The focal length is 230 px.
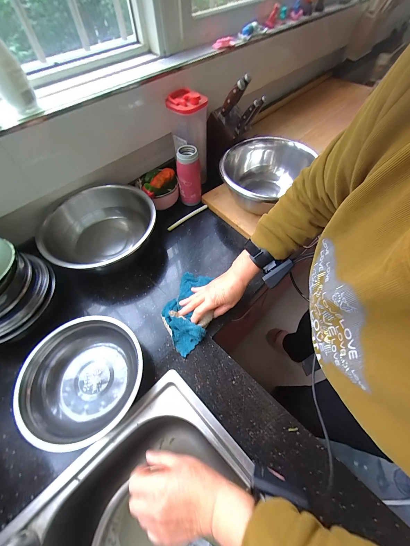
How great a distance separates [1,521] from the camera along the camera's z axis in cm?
36.2

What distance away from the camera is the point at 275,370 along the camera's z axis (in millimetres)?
1134

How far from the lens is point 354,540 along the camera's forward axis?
223mm

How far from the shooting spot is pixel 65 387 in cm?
46.6

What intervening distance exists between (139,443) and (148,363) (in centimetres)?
20.8

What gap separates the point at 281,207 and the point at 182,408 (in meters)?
0.43

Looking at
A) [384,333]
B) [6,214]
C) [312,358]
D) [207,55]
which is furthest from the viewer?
[207,55]

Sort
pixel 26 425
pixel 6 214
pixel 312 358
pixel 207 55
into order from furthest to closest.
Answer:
pixel 207 55, pixel 6 214, pixel 312 358, pixel 26 425

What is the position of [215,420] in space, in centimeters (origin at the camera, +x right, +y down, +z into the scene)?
(2.1, 28.0, 43.4)

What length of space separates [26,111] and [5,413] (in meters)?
0.60

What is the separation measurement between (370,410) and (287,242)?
0.28 metres

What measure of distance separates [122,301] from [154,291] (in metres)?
0.08

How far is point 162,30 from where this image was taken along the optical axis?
0.55 m

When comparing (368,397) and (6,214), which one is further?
(6,214)

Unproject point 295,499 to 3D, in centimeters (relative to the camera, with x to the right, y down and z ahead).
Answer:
(10.9, 27.2, 27.5)

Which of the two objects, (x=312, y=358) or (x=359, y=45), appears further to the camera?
(x=359, y=45)

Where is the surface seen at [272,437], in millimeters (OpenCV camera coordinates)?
(124, 303, 420)

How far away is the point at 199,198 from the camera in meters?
0.73

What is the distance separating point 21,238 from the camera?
0.60 meters

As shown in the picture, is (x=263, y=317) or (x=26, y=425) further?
(x=263, y=317)

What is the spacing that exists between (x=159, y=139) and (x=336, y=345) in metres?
0.70

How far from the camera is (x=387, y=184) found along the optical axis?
20.6cm

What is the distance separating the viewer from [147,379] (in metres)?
0.47
